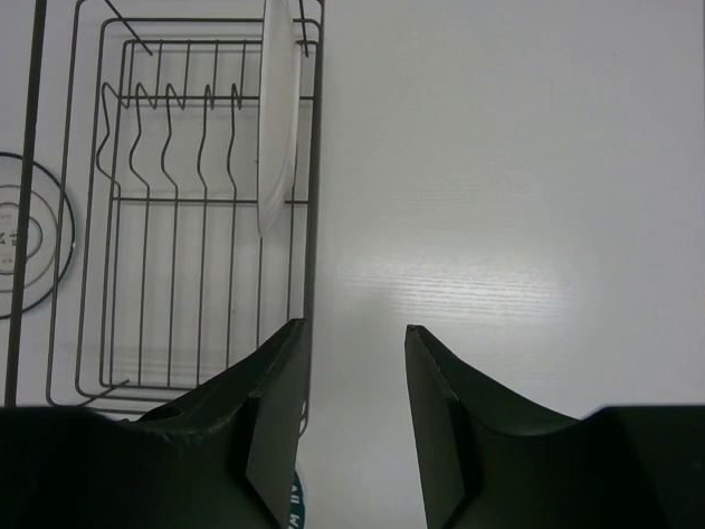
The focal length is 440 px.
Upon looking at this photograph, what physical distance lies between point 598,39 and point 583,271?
24.6 cm

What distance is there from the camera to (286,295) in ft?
1.484

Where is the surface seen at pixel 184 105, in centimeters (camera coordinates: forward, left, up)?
(47.6, 18.0, 17.1)

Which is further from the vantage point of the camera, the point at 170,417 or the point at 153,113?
the point at 153,113

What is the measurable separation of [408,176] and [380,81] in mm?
107

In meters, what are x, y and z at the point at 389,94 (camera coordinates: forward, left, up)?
(0.465, -0.039, 0.180)

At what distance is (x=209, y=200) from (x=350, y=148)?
0.515 feet

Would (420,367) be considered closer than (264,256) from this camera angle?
Yes

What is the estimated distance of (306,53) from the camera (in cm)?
46.8

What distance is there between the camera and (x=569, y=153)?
0.449 metres

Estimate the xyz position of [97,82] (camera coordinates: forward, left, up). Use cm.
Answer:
(48.0, 27.7, 19.8)

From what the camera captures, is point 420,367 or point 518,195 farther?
point 518,195

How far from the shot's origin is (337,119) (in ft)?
1.529

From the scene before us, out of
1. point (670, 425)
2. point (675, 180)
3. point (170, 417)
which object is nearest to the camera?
point (670, 425)

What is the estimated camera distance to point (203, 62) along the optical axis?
479mm

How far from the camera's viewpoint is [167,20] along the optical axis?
0.477m

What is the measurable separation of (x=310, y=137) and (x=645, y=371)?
416 millimetres

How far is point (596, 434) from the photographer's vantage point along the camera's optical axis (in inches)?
1.40

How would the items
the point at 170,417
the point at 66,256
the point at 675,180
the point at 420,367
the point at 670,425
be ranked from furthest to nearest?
the point at 66,256 → the point at 675,180 → the point at 420,367 → the point at 170,417 → the point at 670,425

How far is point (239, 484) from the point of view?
67mm

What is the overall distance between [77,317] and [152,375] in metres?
0.104

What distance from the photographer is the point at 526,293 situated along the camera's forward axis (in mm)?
441

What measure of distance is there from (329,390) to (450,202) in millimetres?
229
